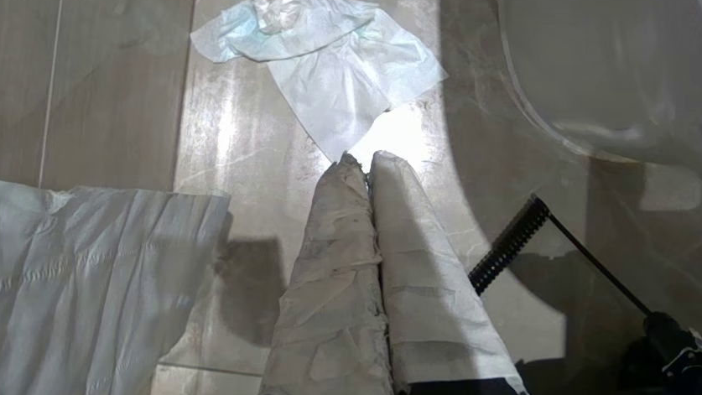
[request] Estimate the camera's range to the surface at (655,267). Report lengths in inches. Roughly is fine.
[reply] About 25in.
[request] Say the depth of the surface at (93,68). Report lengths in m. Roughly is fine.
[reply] Close to 0.38m.
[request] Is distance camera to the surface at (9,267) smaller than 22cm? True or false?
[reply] True.
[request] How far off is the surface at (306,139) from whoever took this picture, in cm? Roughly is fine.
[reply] Estimated at 60cm.
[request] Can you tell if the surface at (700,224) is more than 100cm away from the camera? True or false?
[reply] False.
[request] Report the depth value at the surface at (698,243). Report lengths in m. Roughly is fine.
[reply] Depth: 0.64m.
